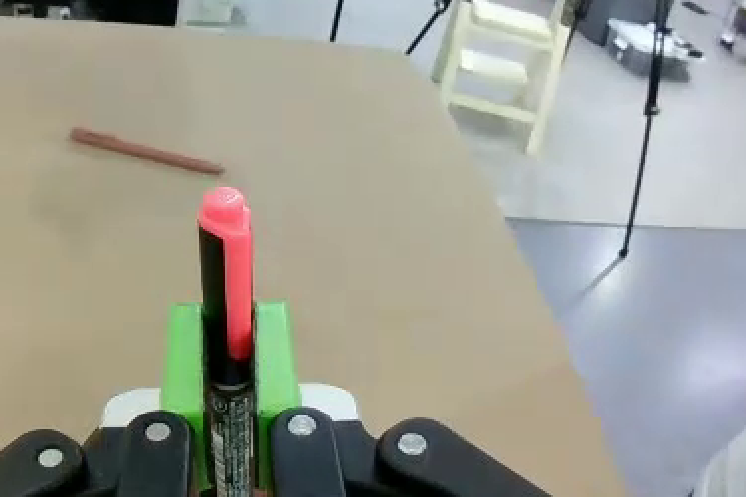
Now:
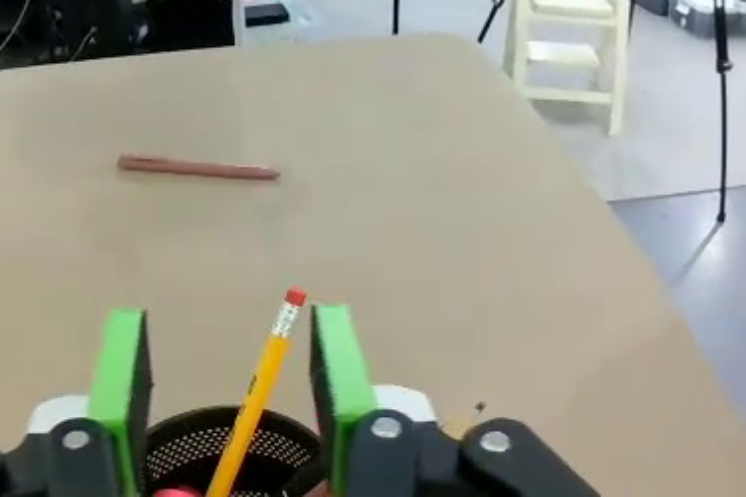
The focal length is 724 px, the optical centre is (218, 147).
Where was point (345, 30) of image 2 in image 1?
[285, 5]
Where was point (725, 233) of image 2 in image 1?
[624, 268]
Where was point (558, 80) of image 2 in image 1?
[484, 92]
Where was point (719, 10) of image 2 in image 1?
[656, 56]
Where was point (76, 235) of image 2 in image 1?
[26, 202]
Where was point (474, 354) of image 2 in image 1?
[383, 372]
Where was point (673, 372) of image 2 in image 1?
[557, 415]
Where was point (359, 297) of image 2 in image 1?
[285, 302]
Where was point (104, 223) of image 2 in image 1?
[53, 194]
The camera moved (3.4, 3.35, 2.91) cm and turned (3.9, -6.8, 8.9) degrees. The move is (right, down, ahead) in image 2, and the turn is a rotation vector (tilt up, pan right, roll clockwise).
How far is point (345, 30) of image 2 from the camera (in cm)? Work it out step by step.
Match in image 1: (285, 5)
Lens distortion: small
With the camera's turn undone = (285, 5) rotated by (-3.9, 6.8, -8.9) degrees = (352, 38)
Shift in y = 38 - 30 = 8 px, too small to triangulate
Depth by eye ≈ 327.4 cm
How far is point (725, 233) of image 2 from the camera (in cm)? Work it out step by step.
Match in image 1: (624, 268)
Lens distortion: too large to triangulate
Depth by eye ≈ 184.5 cm
